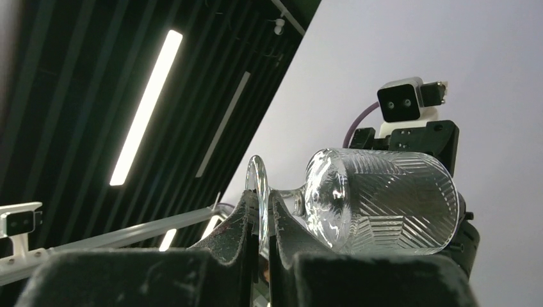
Point <235, 126> appears at a camera distance of 9 feet.
Point <24, 15> is at a depth of 4 feet.
Along the camera's viewing axis, point <178, 197> is 9 feet out.
